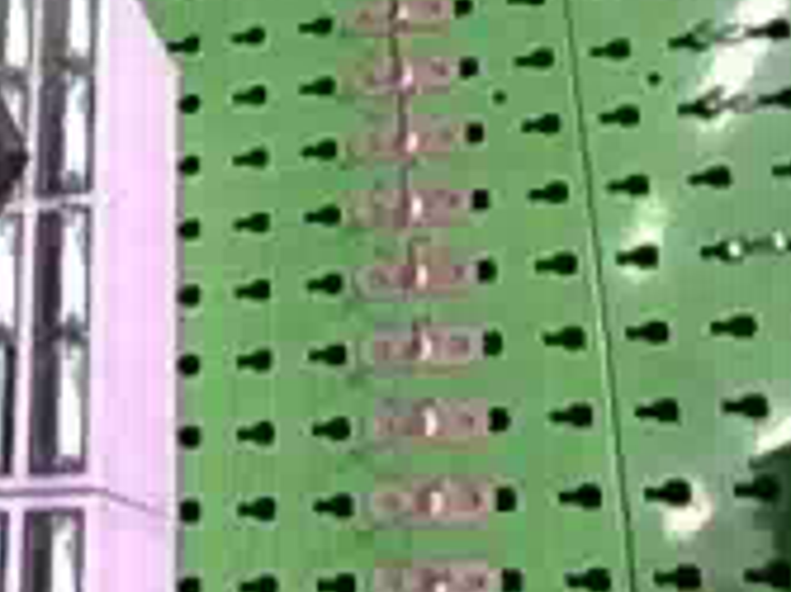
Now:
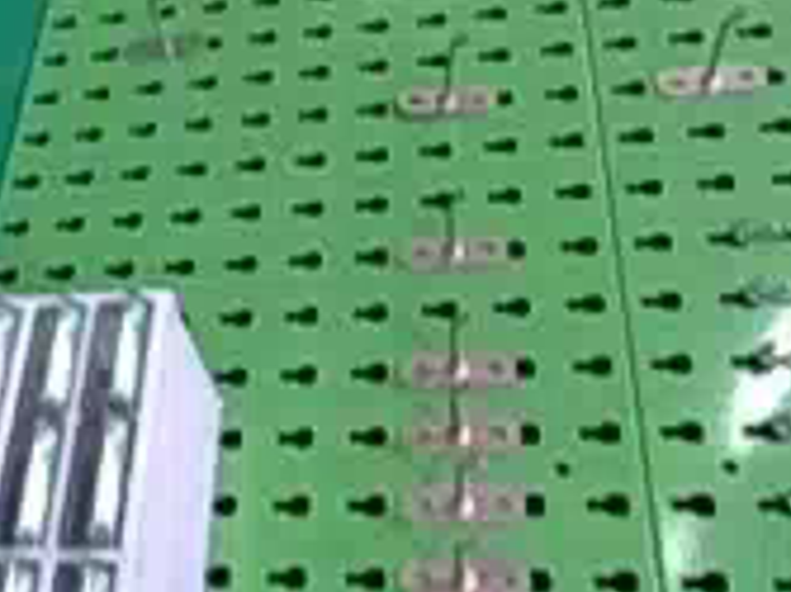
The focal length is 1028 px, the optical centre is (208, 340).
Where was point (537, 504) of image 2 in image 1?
[476, 130]
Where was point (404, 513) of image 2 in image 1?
[355, 148]
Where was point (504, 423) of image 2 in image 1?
[444, 61]
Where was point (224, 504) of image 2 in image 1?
[188, 164]
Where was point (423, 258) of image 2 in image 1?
out of view
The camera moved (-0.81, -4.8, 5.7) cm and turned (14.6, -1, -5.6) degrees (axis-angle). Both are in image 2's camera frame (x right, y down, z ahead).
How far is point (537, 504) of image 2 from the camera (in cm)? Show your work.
Same point in image 1: (476, 130)
Lens distortion: small
With the camera's turn undone = (476, 130) rotated by (-14.6, 1, 5.6) degrees = (497, 422)
Disparity in y = 422 − 504 = -82 px
Pixels from centre = 422 − 340 = 82 px
Depth = (focal length × move down − pixels from centre × move ahead) ÷ disparity = (1028 × (-4.8) − 82 × 5.7) ÷ (-82) = (-4934.4 − 467.4) ÷ (-82) = -5401.8 ÷ (-82) = 65.9 cm
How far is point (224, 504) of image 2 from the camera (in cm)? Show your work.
Same point in image 1: (188, 164)
Lens distortion: small
With the camera's turn undone = (188, 164) rotated by (-14.6, 1, 5.6) degrees = (210, 427)
Disparity in y = 427 − 504 = -77 px
Pixels from centre = 427 − 340 = 87 px
Depth = (focal length × move down − pixels from centre × move ahead) ÷ disparity = (1028 × (-4.8) − 87 × 5.7) ÷ (-77) = (-4934.4 − 495.9) ÷ (-77) = -5430.3 ÷ (-77) = 70.5 cm
